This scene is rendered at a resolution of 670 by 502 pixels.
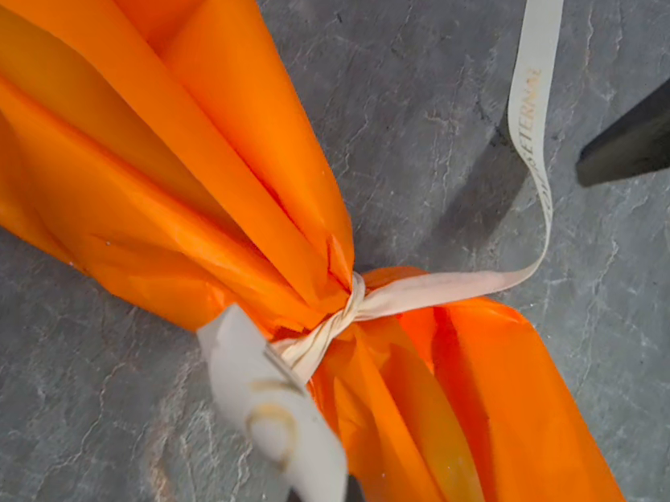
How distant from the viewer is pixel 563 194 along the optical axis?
32.3 cm

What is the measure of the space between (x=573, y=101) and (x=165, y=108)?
271 millimetres

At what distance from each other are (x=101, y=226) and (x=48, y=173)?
2.4 cm

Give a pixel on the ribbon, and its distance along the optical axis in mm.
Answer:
(334, 318), 218 mm

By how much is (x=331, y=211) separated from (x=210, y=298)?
0.058 m

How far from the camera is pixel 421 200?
0.976ft

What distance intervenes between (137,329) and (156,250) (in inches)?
2.92

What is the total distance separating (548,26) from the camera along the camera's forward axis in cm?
34.2

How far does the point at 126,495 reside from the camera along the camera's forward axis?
9.36 inches

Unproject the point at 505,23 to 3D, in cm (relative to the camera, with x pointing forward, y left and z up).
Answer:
(33.4, -10.6, 13.4)

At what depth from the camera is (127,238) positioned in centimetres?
18.5

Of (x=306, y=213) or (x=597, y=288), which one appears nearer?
(x=306, y=213)

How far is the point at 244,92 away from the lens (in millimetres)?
200

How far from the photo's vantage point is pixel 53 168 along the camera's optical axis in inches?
6.68

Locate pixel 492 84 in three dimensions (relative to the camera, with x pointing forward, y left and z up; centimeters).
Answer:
(32.3, -9.4, 9.4)

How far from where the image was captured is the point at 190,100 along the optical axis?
0.595ft

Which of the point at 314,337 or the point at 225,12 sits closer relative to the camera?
the point at 225,12

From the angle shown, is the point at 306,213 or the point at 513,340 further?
the point at 513,340
